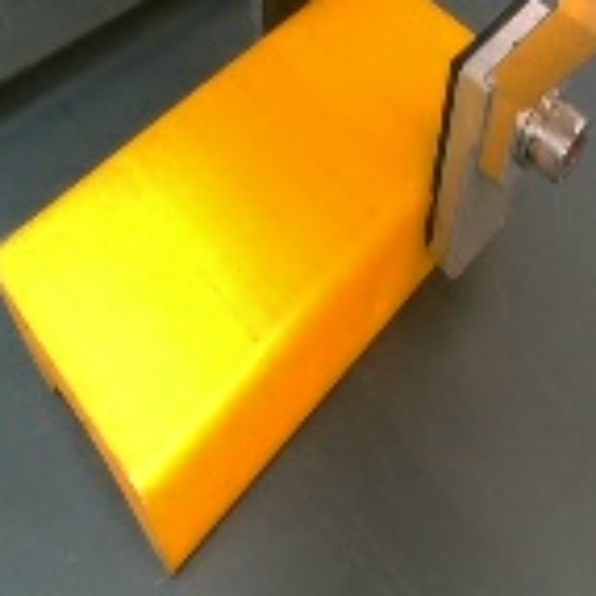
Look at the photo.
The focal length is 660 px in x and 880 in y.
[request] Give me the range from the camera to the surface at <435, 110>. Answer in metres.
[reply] The depth of the surface at <435, 110> is 0.140 m.
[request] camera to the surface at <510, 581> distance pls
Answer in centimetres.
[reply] The surface at <510, 581> has a depth from the camera of 11.8 cm.
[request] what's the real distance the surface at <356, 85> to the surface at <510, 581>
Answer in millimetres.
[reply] A straight line from the surface at <356, 85> to the surface at <510, 581> would be 82 mm long.
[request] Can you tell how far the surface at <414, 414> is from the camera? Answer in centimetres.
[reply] In camera coordinates, the surface at <414, 414> has a depth of 13.3 cm.
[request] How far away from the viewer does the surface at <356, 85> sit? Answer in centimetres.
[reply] The surface at <356, 85> appears at a camera distance of 14.3 cm.
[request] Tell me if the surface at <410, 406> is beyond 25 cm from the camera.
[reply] No
